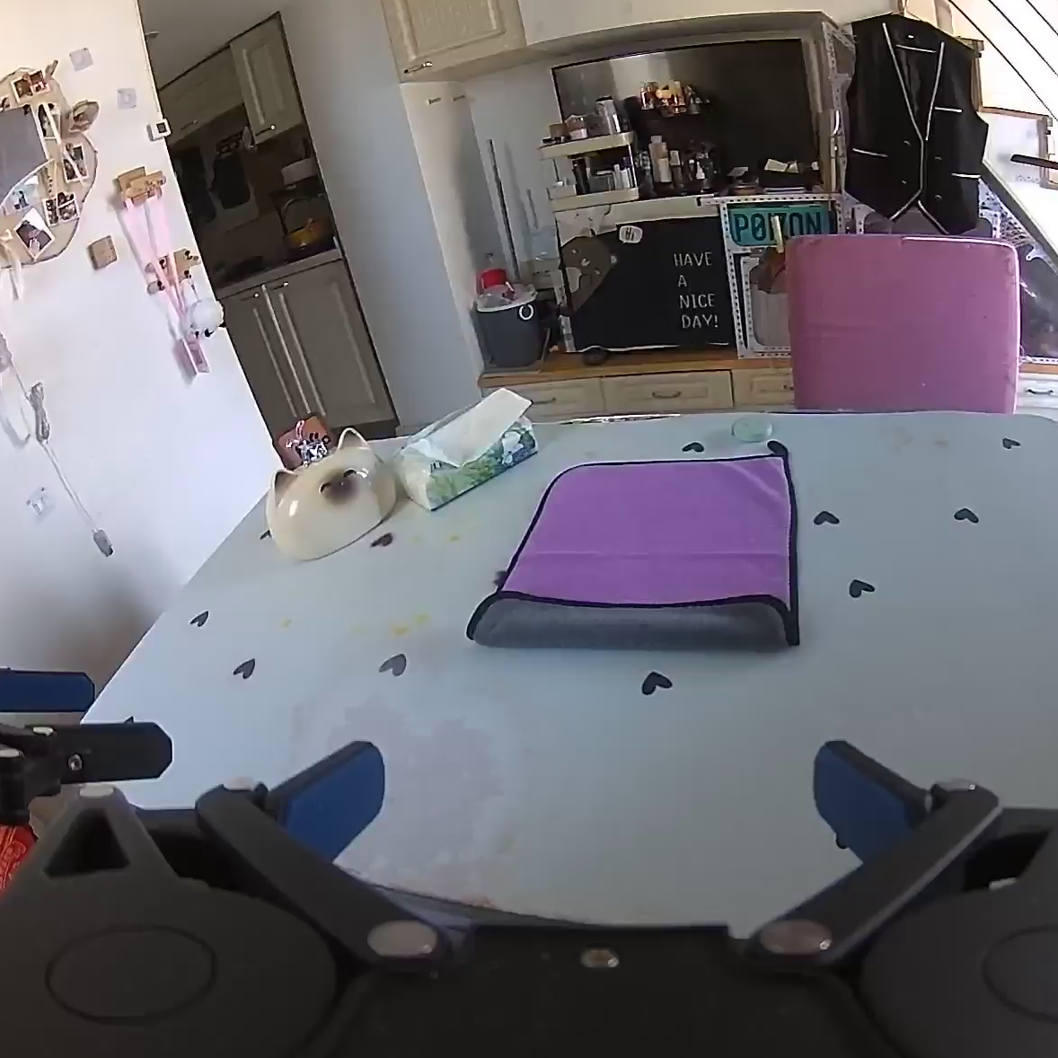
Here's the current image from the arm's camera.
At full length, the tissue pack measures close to 0.179 m.
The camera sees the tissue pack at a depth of 0.822 m.
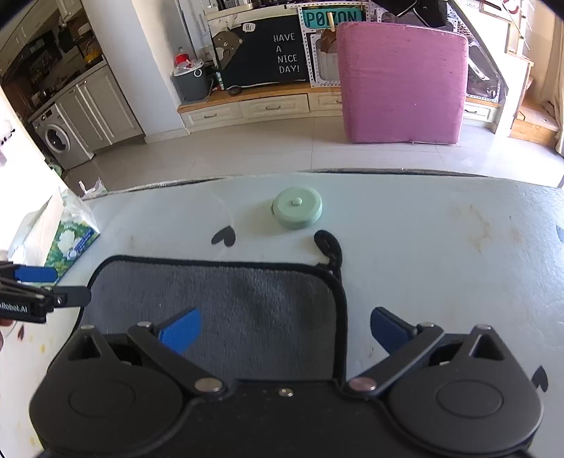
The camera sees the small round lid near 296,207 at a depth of 0.260 m.
